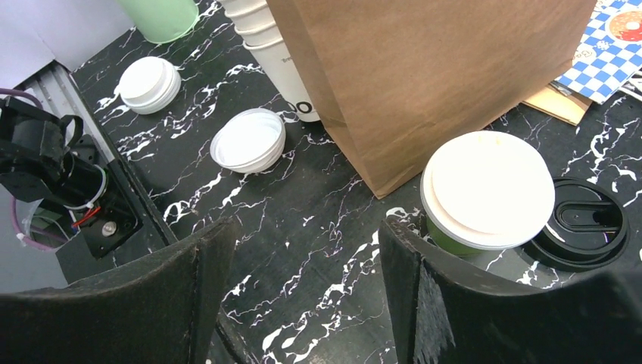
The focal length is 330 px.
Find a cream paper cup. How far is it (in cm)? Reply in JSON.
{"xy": [487, 180], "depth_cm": 23.3}
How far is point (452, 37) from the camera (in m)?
0.212
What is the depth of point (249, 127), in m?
0.409
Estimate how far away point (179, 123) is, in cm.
47.1
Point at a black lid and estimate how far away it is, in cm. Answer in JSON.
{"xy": [581, 242], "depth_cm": 28.4}
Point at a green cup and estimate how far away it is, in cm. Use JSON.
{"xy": [166, 18], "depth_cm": 51.6}
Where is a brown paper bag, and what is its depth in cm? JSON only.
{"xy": [418, 67], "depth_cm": 21.5}
